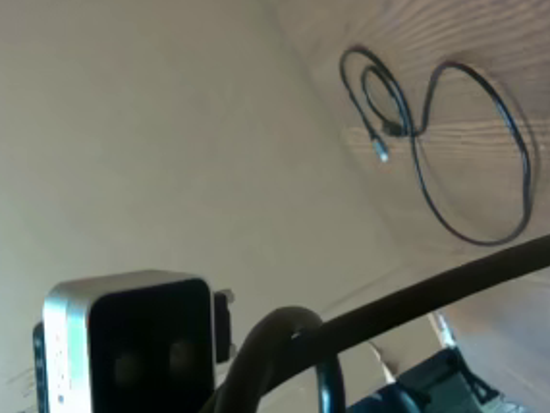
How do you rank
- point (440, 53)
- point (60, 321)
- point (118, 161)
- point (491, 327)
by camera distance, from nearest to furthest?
point (60, 321) < point (440, 53) < point (491, 327) < point (118, 161)

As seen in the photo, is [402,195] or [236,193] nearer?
[402,195]

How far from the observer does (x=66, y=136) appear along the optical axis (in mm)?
820

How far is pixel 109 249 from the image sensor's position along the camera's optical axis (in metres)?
0.84

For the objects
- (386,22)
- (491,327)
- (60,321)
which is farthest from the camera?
(491,327)

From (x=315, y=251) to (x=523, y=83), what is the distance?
49.2cm

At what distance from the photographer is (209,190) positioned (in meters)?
0.87

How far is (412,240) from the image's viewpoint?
2.829 feet

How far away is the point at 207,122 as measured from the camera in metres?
0.86

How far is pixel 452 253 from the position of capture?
0.76 meters

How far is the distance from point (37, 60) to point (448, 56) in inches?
21.03

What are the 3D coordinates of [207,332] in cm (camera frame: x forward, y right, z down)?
(17.5, -1.9, 3.6)

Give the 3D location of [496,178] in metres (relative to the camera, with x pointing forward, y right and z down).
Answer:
(0.565, 0.189, -0.023)

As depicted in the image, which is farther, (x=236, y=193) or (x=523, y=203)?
(x=236, y=193)

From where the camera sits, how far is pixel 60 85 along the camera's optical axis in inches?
31.99

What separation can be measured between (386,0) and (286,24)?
296 millimetres

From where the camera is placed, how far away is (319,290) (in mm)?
913

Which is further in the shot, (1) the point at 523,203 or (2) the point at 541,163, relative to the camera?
(1) the point at 523,203

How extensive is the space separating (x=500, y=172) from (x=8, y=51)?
2.015 feet

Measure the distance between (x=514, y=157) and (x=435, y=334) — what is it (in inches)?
19.58

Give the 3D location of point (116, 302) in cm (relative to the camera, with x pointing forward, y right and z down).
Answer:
(15.3, -4.0, 2.4)

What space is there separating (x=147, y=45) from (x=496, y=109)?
49.1 centimetres

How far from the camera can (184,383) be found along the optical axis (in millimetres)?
169
